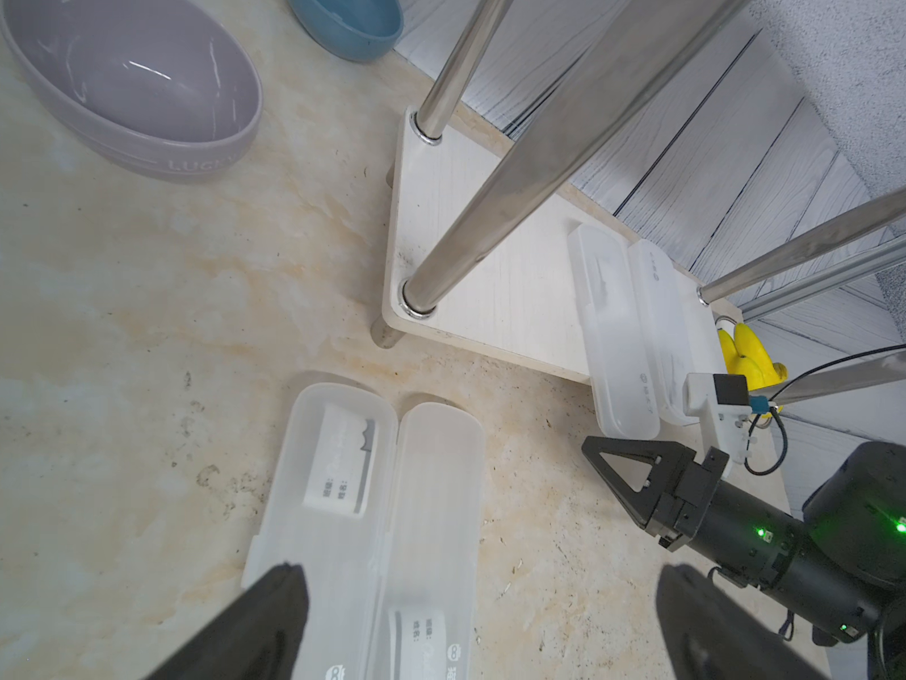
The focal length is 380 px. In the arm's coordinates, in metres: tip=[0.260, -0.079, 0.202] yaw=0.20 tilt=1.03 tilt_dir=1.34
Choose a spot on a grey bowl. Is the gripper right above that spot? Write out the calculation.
Grey bowl: pixel (137, 70)
Where the gripper would land: (296, 557)
Offset right in the image ≈ -0.152 m
Offset up in the image ≈ 0.268 m
Image right, in the arm's axes = (cos(yaw), sin(yaw)) = (cos(0.20), sin(0.20)) = (0.980, 0.199)
Image up, in the arm's axes = (-sin(yaw), cos(yaw)) = (-0.199, 0.980)
Move = offset right × image right + offset up × image up = -0.152 × (0.980, 0.199) + 0.268 × (-0.199, 0.980) = (-0.202, 0.232) m
Goal = tip + move = (0.260, -0.079) + (-0.202, 0.232) = (0.058, 0.153) m
Length of the move = √((-0.202)² + 0.232²) = 0.308 m
Lined up (within 0.02 m)? 0.308 ≥ 0.02, so no
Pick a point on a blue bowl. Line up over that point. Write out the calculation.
Blue bowl: pixel (345, 37)
Where the gripper would land: (296, 557)
Offset right in the image ≈ -0.040 m, after correcting for the viewing angle (in raw pixels, the point is right of the landing spot)
Offset up in the image ≈ 0.408 m
Image right, in the arm's axes = (cos(yaw), sin(yaw)) = (cos(0.20), sin(0.20)) = (0.980, 0.199)
Image up, in the arm's axes = (-sin(yaw), cos(yaw)) = (-0.199, 0.980)
Move = offset right × image right + offset up × image up = -0.040 × (0.980, 0.199) + 0.408 × (-0.199, 0.980) = (-0.120, 0.392) m
Goal = tip + move = (0.260, -0.079) + (-0.120, 0.392) = (0.140, 0.313) m
Length of the move = √((-0.120)² + 0.392²) = 0.410 m
Lined up already (within 0.02 m)? 0.410 ≥ 0.02, so no
